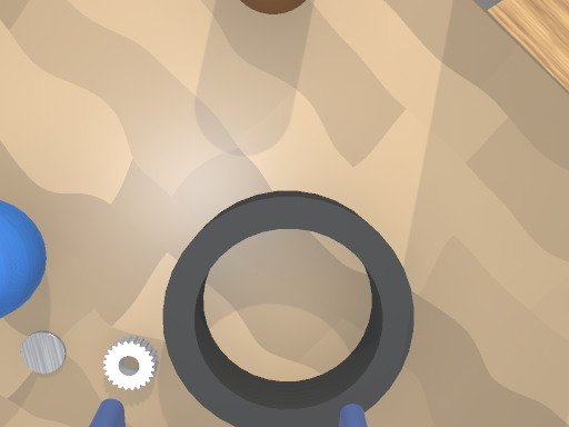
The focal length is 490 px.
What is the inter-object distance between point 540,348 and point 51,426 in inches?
9.04

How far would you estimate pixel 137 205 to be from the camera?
213 mm

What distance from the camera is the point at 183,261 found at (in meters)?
0.192

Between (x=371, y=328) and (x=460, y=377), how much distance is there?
0.052m

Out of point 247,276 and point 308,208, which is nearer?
point 308,208

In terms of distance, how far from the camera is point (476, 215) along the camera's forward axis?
21.5 cm

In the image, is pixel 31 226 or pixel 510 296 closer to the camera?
pixel 31 226

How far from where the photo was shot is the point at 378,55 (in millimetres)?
205

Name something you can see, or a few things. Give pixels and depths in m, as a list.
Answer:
- gear [127, 373]: 0.219 m
- coin [43, 351]: 0.220 m

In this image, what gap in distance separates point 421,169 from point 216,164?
89mm

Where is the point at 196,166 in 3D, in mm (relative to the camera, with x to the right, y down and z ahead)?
(-38, -20, 211)

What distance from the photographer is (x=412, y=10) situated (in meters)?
0.203

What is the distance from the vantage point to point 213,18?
0.202m

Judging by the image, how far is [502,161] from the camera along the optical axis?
212 mm

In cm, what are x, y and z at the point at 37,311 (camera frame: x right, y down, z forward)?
(-11.1, 4.4, 22.0)

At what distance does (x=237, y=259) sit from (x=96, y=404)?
0.095 metres

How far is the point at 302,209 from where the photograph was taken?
0.623 ft
